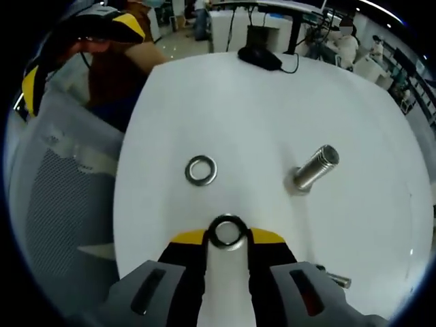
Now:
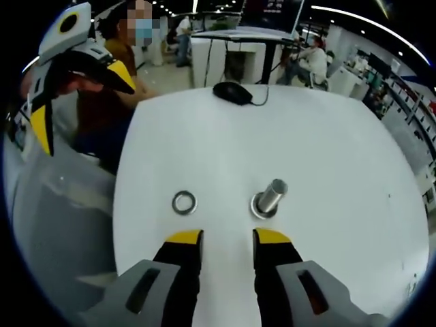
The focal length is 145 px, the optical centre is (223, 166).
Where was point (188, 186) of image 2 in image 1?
[206, 151]
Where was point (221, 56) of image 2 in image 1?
[243, 31]
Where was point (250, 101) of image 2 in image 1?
[280, 68]
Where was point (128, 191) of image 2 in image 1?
[135, 157]
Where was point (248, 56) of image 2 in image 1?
[272, 33]
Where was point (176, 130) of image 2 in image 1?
[196, 90]
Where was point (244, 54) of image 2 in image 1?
[268, 30]
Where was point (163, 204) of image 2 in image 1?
[175, 171]
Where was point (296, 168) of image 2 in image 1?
[330, 143]
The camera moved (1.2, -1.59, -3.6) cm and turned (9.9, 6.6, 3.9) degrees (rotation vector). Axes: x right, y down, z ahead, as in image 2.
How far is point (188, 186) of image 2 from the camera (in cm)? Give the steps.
Match in image 1: (206, 151)
Lens distortion: small
Corrected for the turn = (206, 151) rotated by (-9.9, -6.6, -3.9) degrees = (189, 178)
Shift in y = 178 - 186 = -8 px, too small to triangulate
Depth by eye ≈ 20.4 cm
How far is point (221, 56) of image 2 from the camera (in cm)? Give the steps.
Match in image 1: (243, 31)
Lens distortion: too large to triangulate
Depth by eye ≈ 143.5 cm
